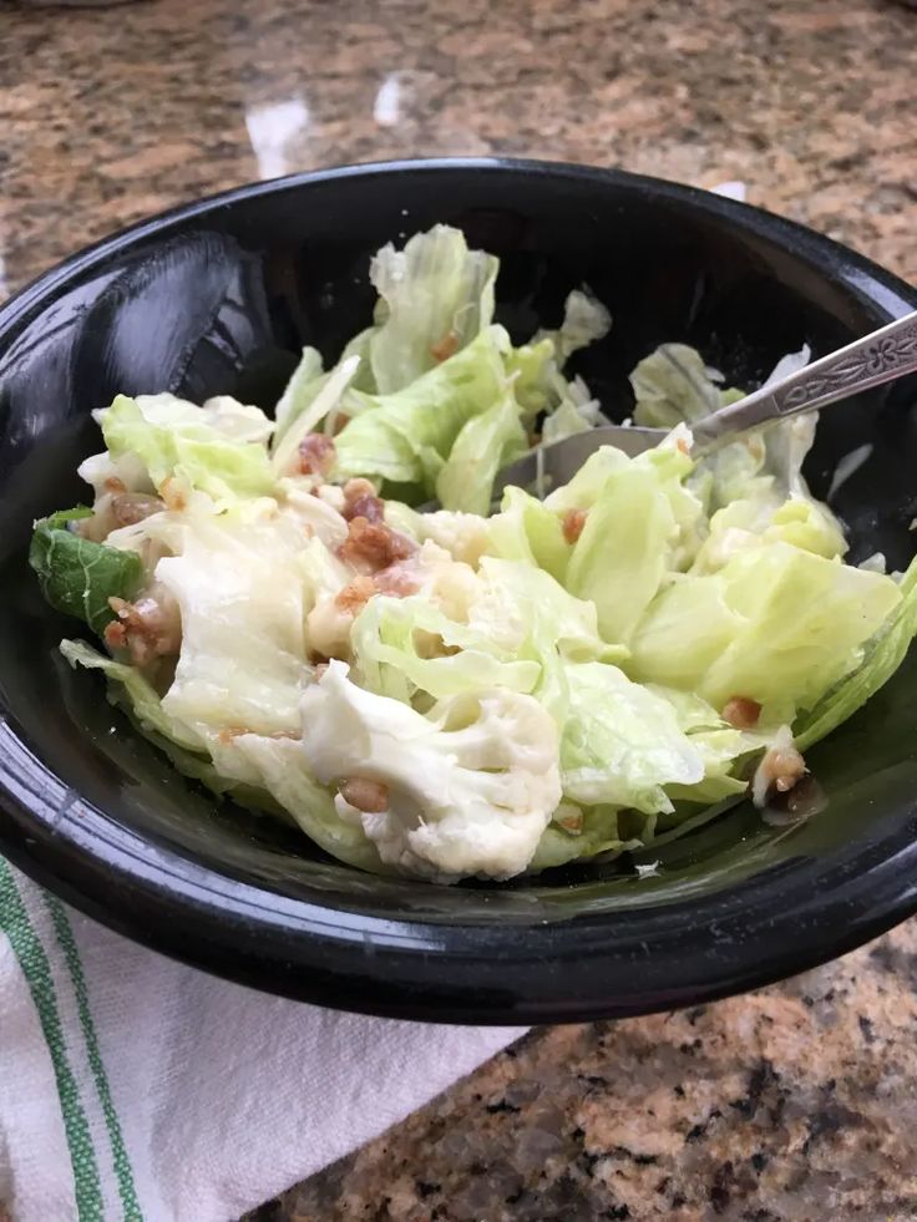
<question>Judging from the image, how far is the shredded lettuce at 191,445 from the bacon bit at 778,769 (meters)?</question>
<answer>about 0.139 meters</answer>
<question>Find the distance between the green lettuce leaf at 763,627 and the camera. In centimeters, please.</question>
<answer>about 33.7 centimeters</answer>
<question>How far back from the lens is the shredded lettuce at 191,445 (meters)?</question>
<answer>about 0.360 meters</answer>
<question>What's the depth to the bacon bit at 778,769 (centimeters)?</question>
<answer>about 32.7 centimeters</answer>
